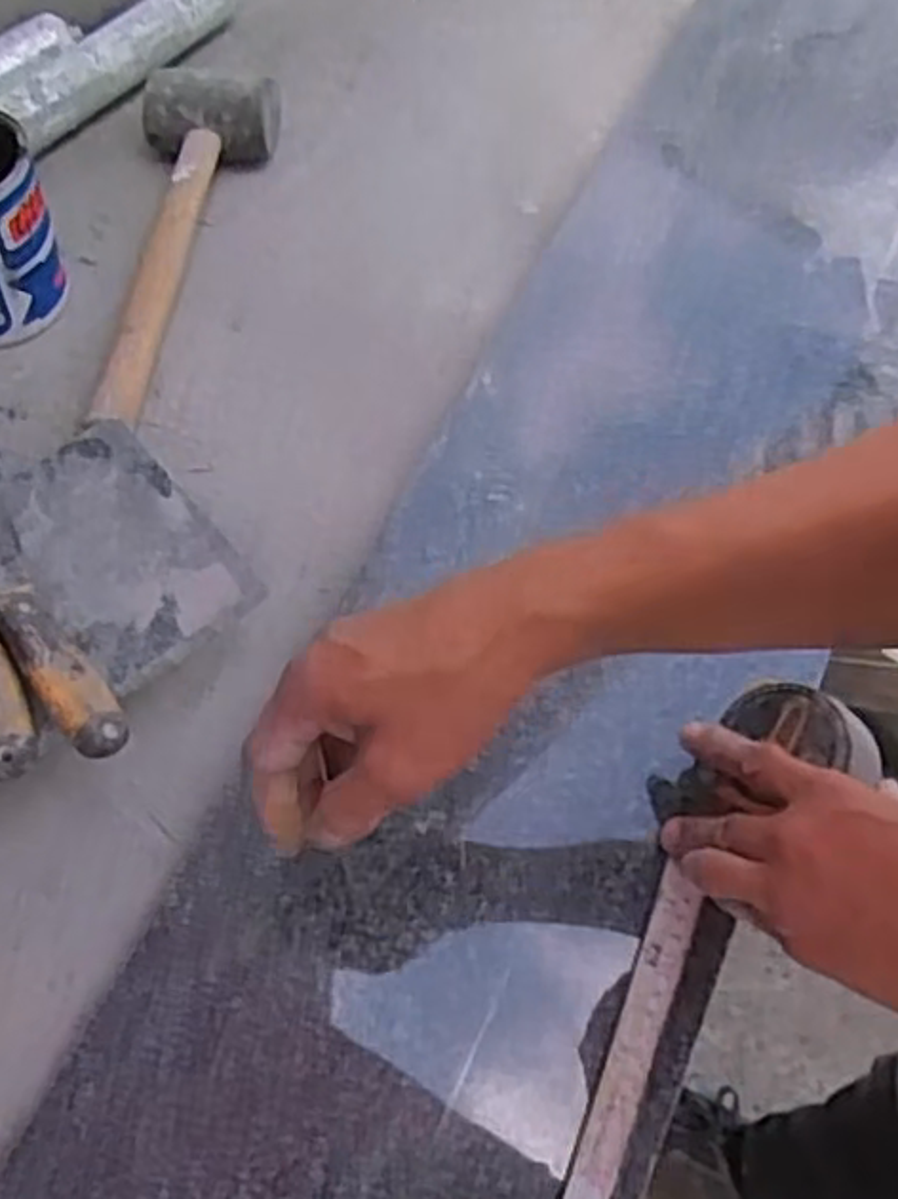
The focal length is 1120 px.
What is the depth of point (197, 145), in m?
0.764
